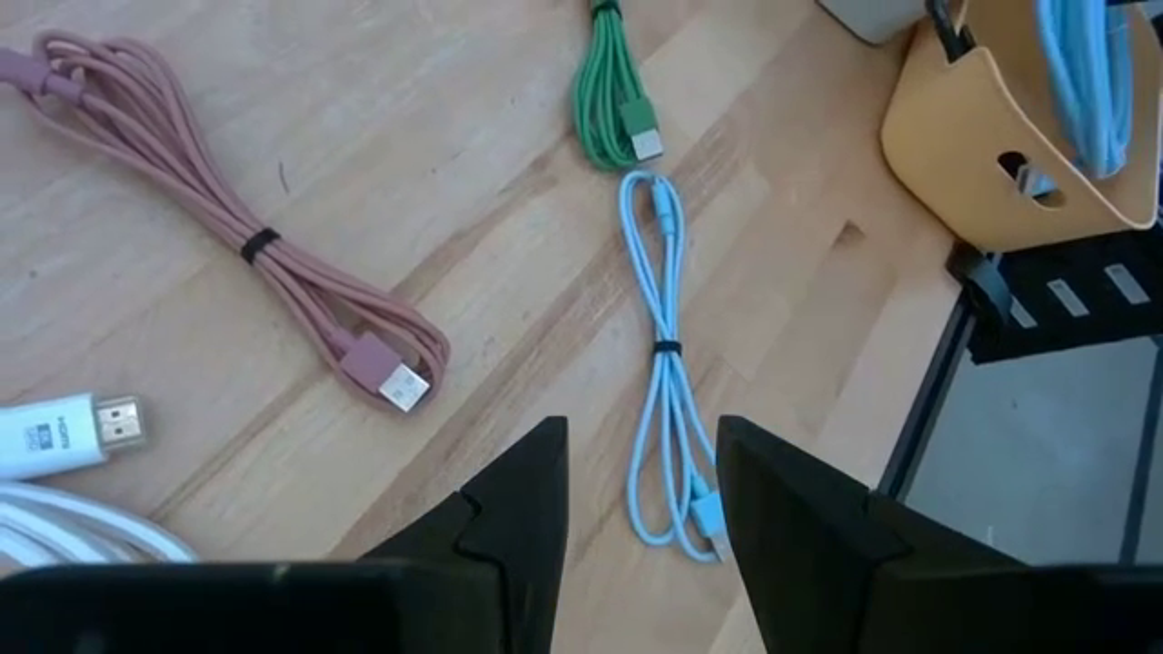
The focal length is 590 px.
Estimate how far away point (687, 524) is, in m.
0.24
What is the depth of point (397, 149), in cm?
23.0
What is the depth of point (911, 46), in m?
0.37
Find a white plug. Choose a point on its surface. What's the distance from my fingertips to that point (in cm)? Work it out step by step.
Where the fingertips would meet: at (640, 435), depth ~ 11.0 cm
White plug: at (73, 427), depth ~ 16.0 cm
Forward = object depth - fingertip depth = 16.0 - 11.0 = 5.0 cm
Right of the fingertips ~ -15.1 cm
Down from the fingertips ~ 0.7 cm
Total distance = sqrt(forward**2 + right**2 + down**2) = sqrt(5.0**2 + (-15.1)**2 + 0.7**2) = 15.9 cm
